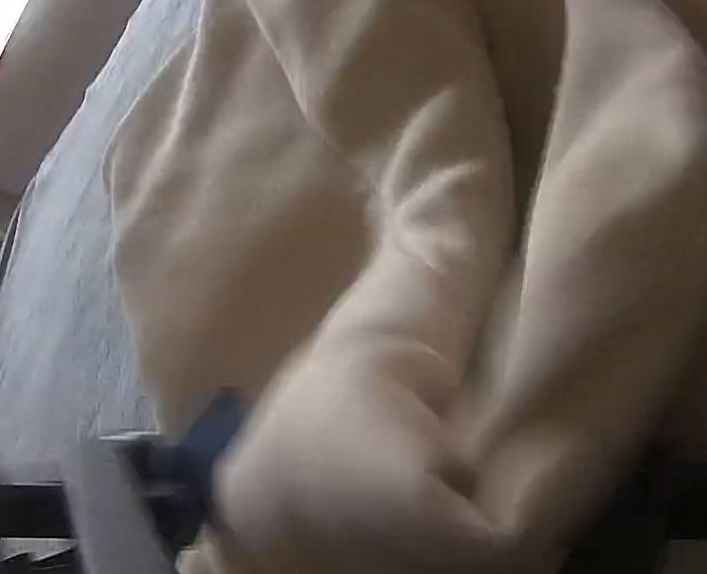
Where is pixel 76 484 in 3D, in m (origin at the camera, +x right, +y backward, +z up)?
(-0.033, -0.084, -0.024)

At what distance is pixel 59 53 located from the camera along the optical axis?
1.673 metres

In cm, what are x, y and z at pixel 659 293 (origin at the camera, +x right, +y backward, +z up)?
(3.4, -7.9, -0.1)

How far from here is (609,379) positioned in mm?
79

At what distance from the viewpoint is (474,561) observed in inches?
2.99

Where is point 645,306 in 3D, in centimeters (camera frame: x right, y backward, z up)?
(3.2, -7.9, -0.3)

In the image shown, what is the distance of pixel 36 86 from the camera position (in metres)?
1.729

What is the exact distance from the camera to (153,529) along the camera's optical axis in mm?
76

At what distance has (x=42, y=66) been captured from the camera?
170.3 cm

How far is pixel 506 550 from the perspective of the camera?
7.5cm

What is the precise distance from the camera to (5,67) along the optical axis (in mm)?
1752

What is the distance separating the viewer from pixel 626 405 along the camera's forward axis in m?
0.078
